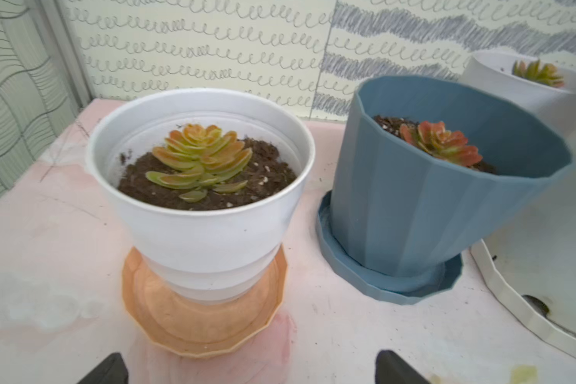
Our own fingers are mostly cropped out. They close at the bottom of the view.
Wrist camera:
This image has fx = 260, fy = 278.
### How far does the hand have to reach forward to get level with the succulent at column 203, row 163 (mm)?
93 millimeters

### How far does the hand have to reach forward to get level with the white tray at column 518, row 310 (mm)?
101 millimeters

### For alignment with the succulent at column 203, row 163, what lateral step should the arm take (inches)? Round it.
Left: 1 inch

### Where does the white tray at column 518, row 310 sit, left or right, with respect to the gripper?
Right

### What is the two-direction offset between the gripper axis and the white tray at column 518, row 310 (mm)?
Right: 228 millimeters, then down: 76 millimeters

